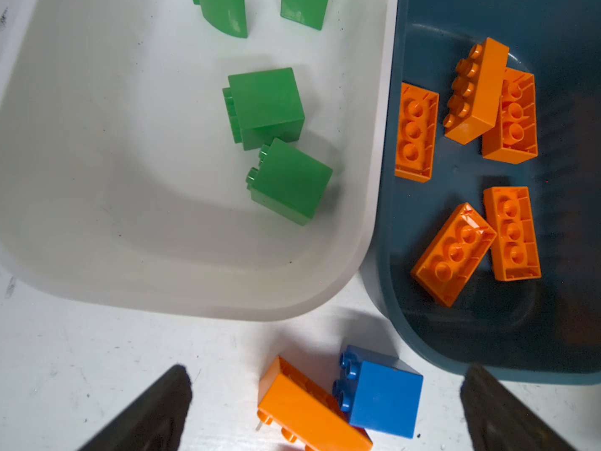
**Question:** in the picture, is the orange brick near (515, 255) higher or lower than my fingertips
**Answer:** In the picture, the orange brick near (515, 255) appears higher than the fingertips.

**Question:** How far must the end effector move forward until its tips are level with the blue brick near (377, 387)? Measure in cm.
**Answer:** 4 cm more.

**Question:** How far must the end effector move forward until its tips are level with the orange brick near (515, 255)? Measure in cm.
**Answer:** 11 cm more.

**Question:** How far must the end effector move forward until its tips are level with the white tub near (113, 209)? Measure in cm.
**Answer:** 9 cm more.

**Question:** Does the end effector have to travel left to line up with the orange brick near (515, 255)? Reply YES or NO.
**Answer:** NO.

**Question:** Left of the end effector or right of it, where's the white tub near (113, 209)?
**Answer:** Going by the photo, left.

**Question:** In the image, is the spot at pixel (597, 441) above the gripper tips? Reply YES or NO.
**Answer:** NO.

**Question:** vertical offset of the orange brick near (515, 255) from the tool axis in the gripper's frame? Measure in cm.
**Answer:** The gripper should go 3 cm down.

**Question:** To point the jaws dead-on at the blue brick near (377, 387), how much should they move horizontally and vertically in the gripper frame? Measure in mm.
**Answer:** You'd move 31 mm to the right and 63 mm down.

